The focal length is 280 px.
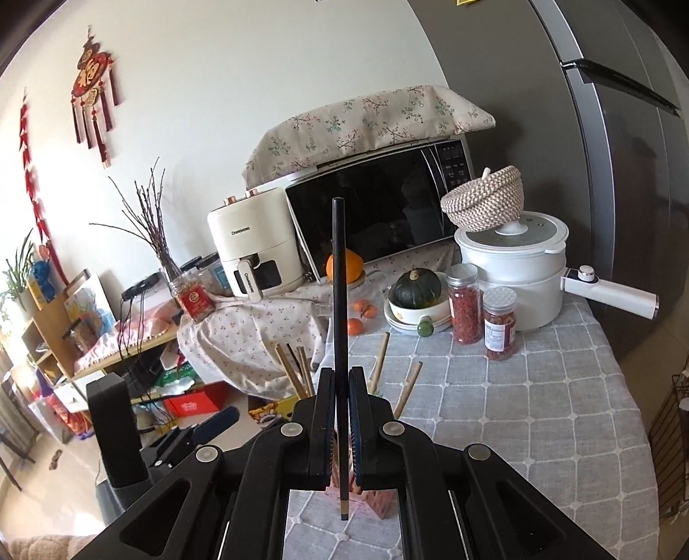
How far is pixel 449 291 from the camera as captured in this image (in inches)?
18.31

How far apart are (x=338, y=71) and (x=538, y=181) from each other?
71.0 centimetres

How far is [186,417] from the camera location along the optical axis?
38.01 inches

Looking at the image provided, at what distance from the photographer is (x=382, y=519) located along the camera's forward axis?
241 mm

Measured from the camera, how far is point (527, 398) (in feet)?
1.066

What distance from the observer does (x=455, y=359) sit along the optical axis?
0.461 meters

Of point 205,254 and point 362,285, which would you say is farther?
point 205,254

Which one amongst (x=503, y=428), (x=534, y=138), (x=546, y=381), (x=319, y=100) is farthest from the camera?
(x=319, y=100)

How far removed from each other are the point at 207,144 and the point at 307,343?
774 millimetres

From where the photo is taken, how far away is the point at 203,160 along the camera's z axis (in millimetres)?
835

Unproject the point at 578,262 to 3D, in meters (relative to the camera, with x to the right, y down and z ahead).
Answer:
(0.561, -0.059, 0.484)

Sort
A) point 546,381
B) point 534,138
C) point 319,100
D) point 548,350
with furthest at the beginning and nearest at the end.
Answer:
point 319,100
point 534,138
point 548,350
point 546,381

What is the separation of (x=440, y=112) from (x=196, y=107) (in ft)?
2.707

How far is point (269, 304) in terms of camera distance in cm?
73.3

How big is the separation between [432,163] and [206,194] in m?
0.767

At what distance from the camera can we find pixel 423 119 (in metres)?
0.531

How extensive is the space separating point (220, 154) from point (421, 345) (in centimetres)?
88.0

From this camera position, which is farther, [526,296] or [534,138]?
[534,138]

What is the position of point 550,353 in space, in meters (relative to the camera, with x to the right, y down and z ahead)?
(0.363, 0.119, 0.373)

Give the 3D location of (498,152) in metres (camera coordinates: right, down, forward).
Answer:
(0.455, -0.391, 0.668)

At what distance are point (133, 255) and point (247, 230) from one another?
2.264 ft

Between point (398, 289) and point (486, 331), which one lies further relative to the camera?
point (398, 289)

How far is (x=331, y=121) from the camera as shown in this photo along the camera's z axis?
0.533 meters
